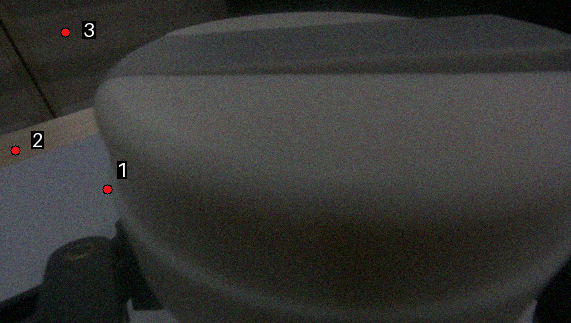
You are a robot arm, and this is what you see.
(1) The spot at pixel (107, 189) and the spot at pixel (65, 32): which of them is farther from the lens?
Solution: The farther one is the spot at pixel (65, 32).
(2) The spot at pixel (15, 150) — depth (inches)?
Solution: Around 10.3 inches.
